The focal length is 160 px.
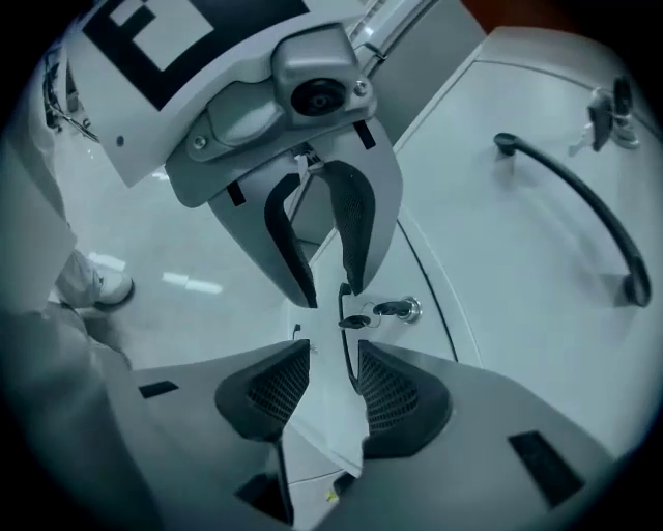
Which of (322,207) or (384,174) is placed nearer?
(384,174)

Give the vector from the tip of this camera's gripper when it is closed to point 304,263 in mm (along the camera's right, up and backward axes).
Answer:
(-16, 54, -19)

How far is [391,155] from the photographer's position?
0.10 meters

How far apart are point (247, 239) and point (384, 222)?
10.4cm

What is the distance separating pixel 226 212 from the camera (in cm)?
9.1

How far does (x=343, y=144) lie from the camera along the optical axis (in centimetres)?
9.1

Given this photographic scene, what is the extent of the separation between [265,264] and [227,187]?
0.06 meters

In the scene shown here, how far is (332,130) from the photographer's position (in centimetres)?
8.5

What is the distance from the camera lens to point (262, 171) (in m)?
0.09

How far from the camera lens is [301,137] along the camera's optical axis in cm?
8.3

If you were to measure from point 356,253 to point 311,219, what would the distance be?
1.638 feet

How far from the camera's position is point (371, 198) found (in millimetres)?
110

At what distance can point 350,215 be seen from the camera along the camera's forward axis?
12.6 centimetres

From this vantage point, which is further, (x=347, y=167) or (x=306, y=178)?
(x=306, y=178)

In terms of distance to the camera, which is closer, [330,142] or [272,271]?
[330,142]

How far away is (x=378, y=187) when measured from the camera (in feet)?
0.35

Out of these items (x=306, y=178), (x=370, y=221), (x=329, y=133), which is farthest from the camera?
(x=306, y=178)

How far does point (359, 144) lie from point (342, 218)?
60mm

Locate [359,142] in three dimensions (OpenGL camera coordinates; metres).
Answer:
(0.019, 0.087, -0.093)

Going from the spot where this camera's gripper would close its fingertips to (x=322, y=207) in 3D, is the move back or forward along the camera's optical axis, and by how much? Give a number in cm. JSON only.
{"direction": "forward", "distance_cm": 44.3}

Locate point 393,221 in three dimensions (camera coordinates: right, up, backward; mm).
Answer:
(49, 36, -120)

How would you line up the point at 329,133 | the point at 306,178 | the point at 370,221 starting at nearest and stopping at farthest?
1. the point at 329,133
2. the point at 370,221
3. the point at 306,178

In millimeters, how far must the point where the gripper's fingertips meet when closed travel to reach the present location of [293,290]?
44

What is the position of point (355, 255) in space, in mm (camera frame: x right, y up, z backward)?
(19, 8, -128)

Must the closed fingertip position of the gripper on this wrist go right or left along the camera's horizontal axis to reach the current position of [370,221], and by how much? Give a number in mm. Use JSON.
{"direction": "right", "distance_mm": 36}

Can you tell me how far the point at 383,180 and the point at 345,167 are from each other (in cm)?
3.0

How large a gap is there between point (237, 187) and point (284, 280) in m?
0.07
